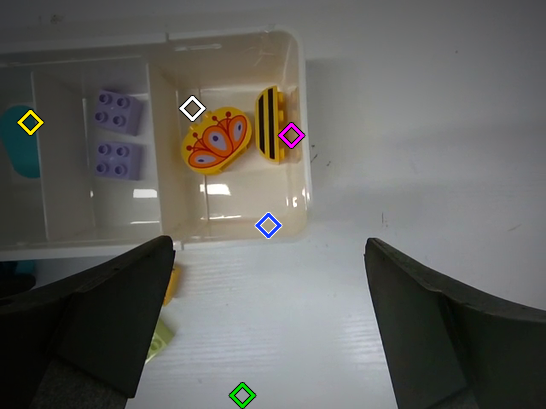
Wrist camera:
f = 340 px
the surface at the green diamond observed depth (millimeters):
318
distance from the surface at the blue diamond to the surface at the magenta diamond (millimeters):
79
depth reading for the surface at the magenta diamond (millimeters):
278
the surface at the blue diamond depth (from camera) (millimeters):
291
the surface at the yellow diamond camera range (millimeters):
274
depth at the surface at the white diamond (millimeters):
306
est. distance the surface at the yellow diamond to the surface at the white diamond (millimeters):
132
